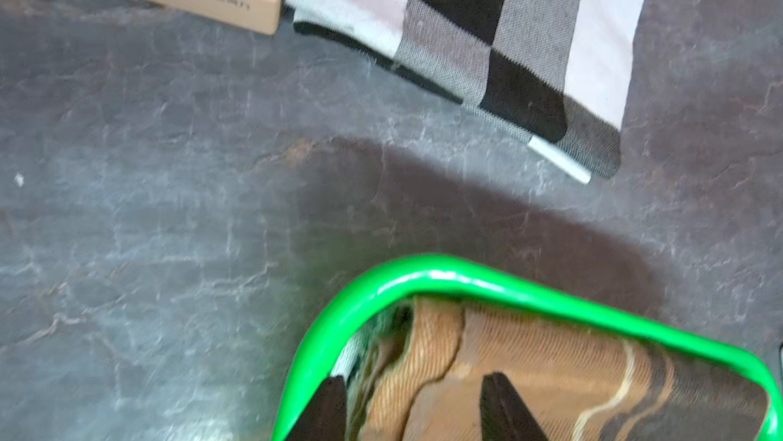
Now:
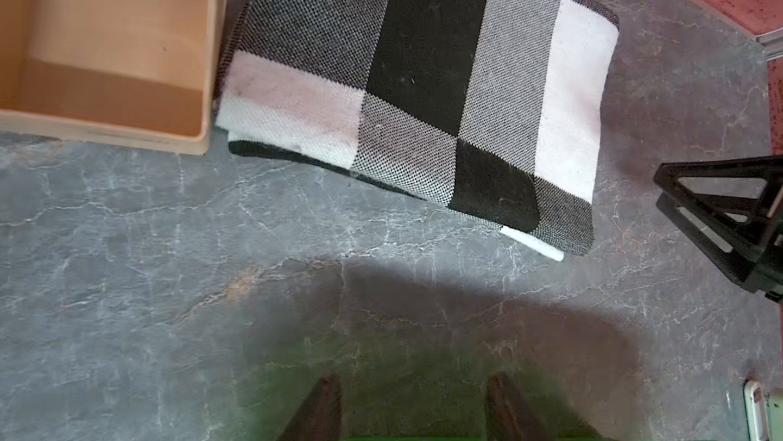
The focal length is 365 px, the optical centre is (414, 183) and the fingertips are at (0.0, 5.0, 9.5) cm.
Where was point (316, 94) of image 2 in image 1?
out of view
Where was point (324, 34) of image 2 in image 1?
out of view
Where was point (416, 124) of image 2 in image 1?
[453, 29]
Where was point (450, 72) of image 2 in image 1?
out of view
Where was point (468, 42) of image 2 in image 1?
out of view
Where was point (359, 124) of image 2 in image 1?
[403, 19]
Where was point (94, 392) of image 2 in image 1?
[180, 214]
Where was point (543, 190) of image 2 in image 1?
[571, 107]
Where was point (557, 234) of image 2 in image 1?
[583, 148]
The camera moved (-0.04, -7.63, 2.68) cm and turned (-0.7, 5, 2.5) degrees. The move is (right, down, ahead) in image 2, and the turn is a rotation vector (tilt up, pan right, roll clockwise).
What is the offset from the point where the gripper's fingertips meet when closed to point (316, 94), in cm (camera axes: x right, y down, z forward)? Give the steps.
Same point in image 1: out of view, so can't triangulate
Depth ≈ 21.9 cm
Right of the camera ≈ -5.9 cm
Down from the camera ≈ -5.0 cm
From the fingertips = (right, down, depth) - fingertips = (-5.9, -5.0, 21.9) - (0.0, 5.0, 9.5) = (-5.9, -10.0, 12.4) cm
Between the fingers? no
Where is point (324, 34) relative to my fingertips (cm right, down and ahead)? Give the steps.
Same point in image 1: out of view, so can't triangulate
Depth ≈ 23.0 cm
Right of the camera ≈ -5.7 cm
Down from the camera ≈ -8.8 cm
From the fingertips = (right, down, depth) - fingertips = (-5.7, -8.8, 23.0) - (0.0, 5.0, 9.5) = (-5.7, -13.8, 13.5) cm
Between the fingers? no
